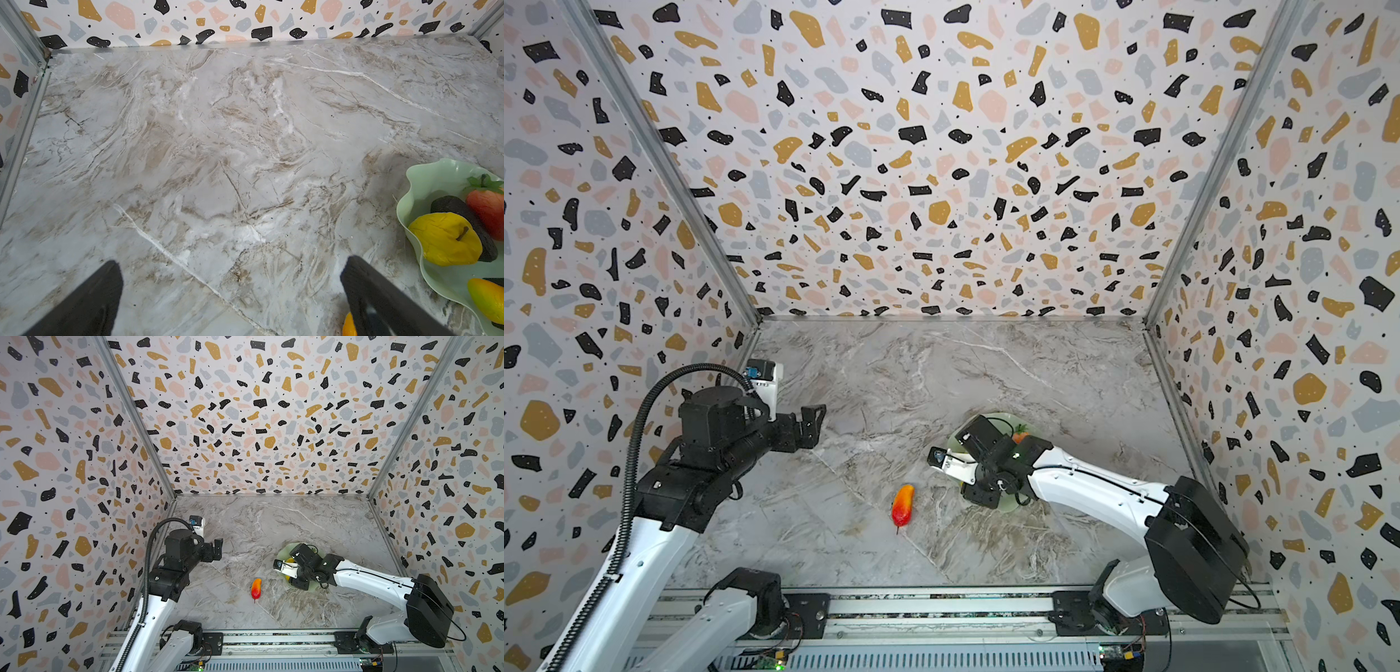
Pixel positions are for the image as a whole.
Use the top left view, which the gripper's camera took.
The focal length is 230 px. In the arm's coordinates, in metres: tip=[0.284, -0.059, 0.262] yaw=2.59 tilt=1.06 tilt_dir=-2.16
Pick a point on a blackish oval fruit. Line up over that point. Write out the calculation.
Blackish oval fruit: pixel (460, 211)
Going straight down, the gripper lands at: (216, 298)
Error right in the image ≈ 0.353 m
Error up in the image ≈ 0.098 m
Image right, in the arm's axes = (cos(yaw), sin(yaw)) = (cos(2.59), sin(2.59)) = (-0.852, 0.524)
Image up, in the arm's axes = (-sin(yaw), cos(yaw)) = (-0.524, -0.852)
Move = error right · image right + error up · image up = 0.353 · (-0.852, 0.524) + 0.098 · (-0.524, -0.852) = (-0.352, 0.101) m
Target = tip + move = (0.284, -0.059) + (-0.352, 0.101) = (-0.068, 0.042) m
Distance to move = √((-0.352)² + 0.101²) = 0.366 m
Already lined up (within 0.02 m)? 0.366 ≥ 0.02, so no
